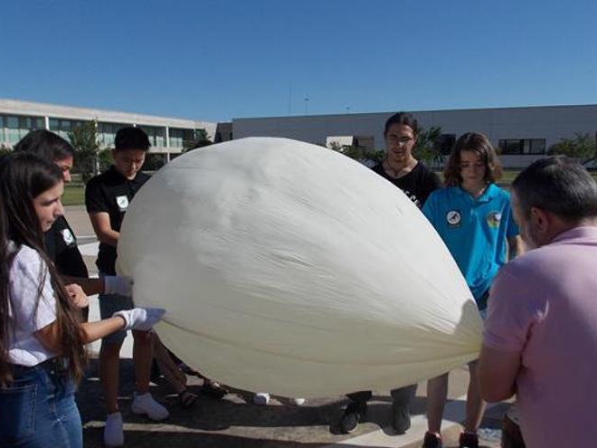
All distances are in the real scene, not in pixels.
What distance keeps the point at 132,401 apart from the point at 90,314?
2439mm

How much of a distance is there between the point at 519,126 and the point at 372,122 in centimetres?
1386

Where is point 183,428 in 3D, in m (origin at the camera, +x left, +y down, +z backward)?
(0.74, 1.32, -3.48)

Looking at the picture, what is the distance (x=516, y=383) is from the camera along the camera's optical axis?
1601 millimetres

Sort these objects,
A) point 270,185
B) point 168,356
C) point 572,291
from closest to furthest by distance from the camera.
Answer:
point 572,291
point 270,185
point 168,356

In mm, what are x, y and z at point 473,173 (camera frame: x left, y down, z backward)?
(-985, -285, -3075)

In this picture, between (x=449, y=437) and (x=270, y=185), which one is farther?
(x=449, y=437)

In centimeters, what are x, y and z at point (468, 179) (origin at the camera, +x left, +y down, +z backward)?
(-96, -25, -310)

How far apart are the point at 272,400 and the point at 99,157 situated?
3758 cm

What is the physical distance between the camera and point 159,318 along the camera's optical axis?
6.39 feet

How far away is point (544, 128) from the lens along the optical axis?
5087cm

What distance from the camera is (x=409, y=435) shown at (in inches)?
133

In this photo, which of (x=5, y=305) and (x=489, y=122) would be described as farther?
(x=489, y=122)

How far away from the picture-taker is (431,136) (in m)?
50.7

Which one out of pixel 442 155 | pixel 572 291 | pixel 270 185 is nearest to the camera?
pixel 572 291

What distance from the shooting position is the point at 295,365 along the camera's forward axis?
176cm

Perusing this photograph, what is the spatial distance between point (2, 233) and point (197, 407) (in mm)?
2336

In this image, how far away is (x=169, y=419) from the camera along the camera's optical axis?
3.60m

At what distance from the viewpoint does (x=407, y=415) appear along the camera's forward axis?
3459 millimetres

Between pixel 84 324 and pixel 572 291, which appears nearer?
pixel 572 291

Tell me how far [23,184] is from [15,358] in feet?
2.01

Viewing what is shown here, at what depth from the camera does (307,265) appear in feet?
5.45

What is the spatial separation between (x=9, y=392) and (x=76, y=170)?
42155mm
